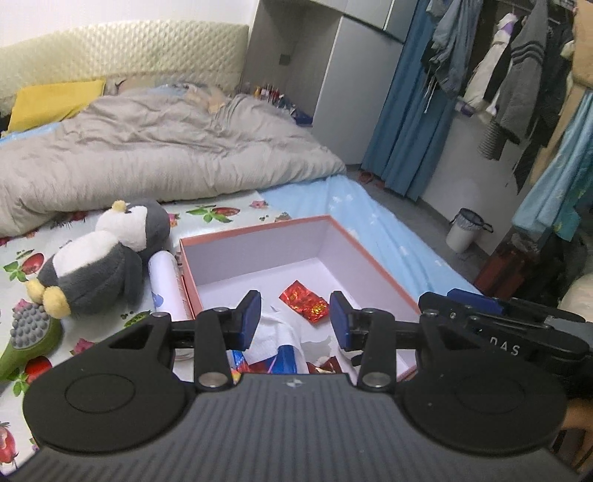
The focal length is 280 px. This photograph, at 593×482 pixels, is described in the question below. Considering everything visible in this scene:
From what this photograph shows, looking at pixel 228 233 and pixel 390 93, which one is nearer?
pixel 228 233

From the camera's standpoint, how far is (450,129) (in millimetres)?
1908

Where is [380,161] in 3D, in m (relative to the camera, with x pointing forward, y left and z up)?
(2.399, -0.777, 0.646)

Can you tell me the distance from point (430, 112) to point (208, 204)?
190.2 cm

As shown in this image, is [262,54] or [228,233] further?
[262,54]

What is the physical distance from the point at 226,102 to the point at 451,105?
1.678 m

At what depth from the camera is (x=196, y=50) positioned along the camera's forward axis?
4.828ft

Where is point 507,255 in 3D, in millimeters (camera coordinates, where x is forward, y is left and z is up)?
(1235, -1205, -129)

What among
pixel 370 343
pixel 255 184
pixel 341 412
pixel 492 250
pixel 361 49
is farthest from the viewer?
pixel 492 250

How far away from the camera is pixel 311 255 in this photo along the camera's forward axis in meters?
0.620

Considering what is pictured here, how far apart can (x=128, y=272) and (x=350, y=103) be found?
2021 millimetres

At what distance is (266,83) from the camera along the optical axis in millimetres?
1941

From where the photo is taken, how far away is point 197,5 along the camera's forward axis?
1.303m

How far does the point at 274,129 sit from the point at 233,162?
36.7cm

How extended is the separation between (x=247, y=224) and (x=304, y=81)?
5.455ft

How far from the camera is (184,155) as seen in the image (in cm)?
68.0

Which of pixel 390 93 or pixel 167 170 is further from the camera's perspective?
pixel 390 93

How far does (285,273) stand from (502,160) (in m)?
1.957

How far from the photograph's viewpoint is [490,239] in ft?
5.934

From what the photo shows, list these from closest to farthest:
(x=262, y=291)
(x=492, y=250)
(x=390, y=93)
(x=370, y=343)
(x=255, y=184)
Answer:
(x=370, y=343)
(x=262, y=291)
(x=255, y=184)
(x=492, y=250)
(x=390, y=93)

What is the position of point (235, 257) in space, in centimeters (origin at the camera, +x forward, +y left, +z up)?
(50.6, 11.2, -4.6)

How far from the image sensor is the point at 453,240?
1.878m

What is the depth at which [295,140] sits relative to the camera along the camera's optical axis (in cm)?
103.5
